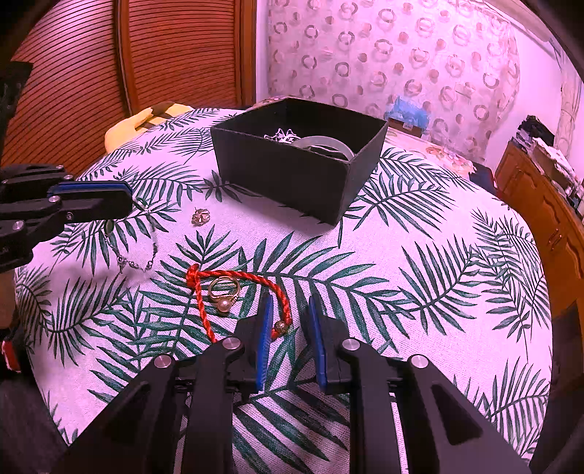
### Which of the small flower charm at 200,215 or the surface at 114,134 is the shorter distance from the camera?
the small flower charm at 200,215

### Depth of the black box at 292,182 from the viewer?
6.5 inches

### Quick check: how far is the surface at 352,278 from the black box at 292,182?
3.2 inches

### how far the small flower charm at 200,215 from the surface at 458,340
8.5 inches

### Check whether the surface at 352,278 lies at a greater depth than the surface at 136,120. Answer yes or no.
no

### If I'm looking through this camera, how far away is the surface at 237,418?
3.4 inches

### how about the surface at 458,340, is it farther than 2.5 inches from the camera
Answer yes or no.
yes

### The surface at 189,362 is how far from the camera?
2.8 inches

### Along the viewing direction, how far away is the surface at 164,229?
6.7 inches

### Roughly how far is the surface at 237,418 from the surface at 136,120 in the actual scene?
30.8 inches

